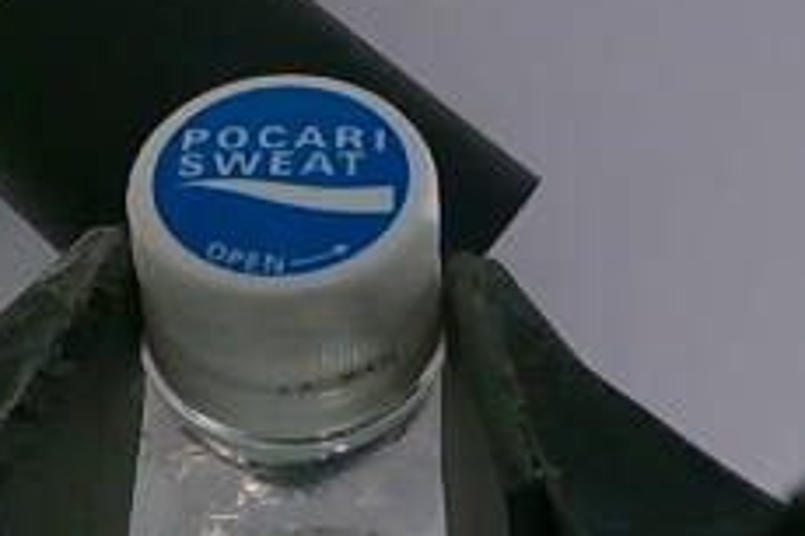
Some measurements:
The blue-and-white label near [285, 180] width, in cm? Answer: 2.5
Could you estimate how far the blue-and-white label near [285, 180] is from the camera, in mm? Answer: 135
